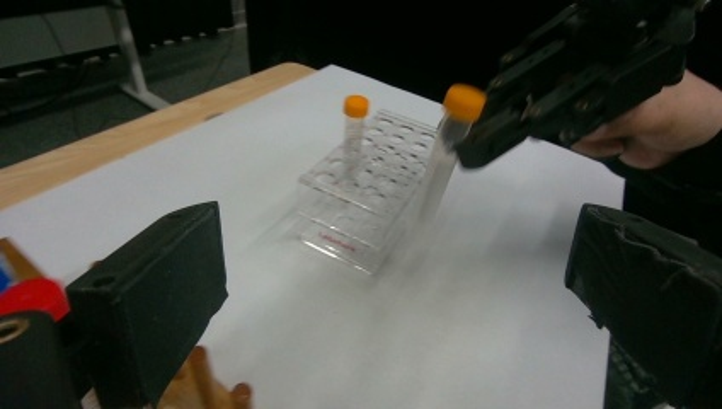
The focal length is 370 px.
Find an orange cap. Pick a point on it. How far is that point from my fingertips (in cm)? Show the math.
Where the fingertips would meet: pixel (392, 229), depth ~ 11.4 cm
Orange cap: pixel (465, 99), depth ~ 19.5 cm
Forward = object depth - fingertip depth = 19.5 - 11.4 = 8.1 cm
Right of the fingertips ~ 4.6 cm
Down from the fingertips ~ -6.3 cm
Distance = sqrt(forward**2 + right**2 + down**2) = sqrt(8.1**2 + 4.6**2 + (-6.3)**2) = 11.2 cm
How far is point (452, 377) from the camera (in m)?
0.26
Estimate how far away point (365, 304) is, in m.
0.30
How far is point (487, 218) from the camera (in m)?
0.40
